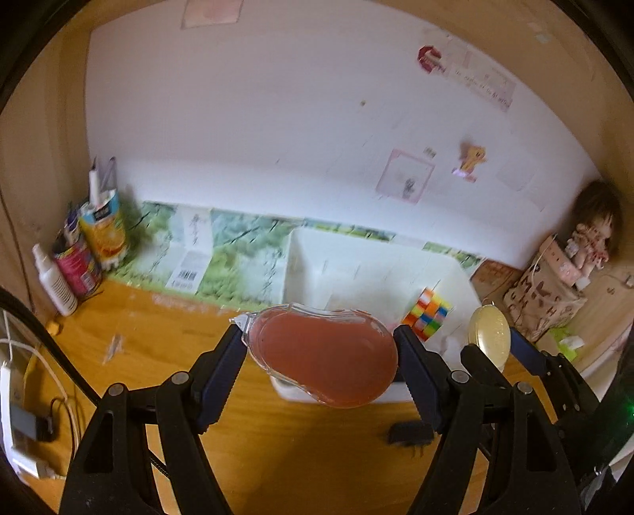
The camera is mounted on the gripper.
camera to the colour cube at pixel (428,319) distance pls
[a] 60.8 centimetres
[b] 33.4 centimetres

b

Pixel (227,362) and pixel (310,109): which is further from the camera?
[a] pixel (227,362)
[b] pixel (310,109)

b

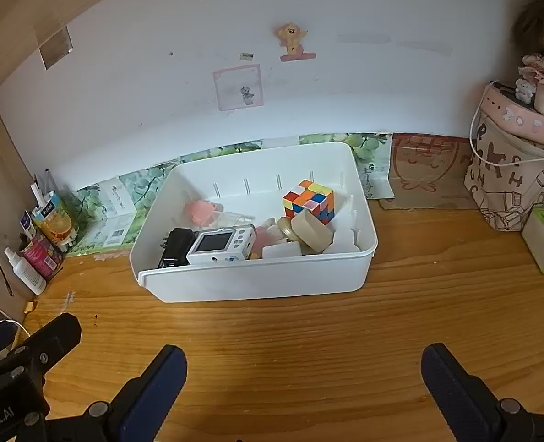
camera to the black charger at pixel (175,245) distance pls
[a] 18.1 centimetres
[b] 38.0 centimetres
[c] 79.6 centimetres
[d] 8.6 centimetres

b

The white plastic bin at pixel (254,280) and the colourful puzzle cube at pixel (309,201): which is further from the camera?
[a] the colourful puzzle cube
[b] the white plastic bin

a

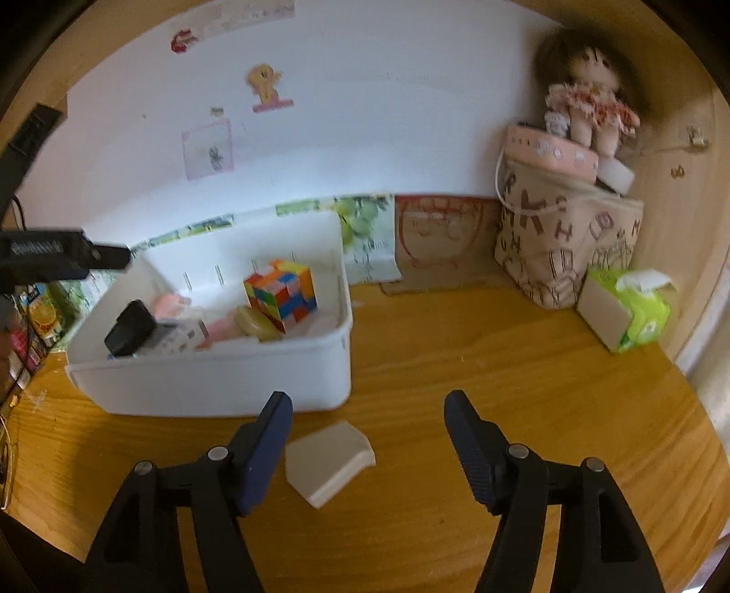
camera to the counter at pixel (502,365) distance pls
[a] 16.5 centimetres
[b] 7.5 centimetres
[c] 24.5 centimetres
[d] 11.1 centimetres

c

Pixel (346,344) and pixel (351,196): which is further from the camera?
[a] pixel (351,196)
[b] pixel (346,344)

a

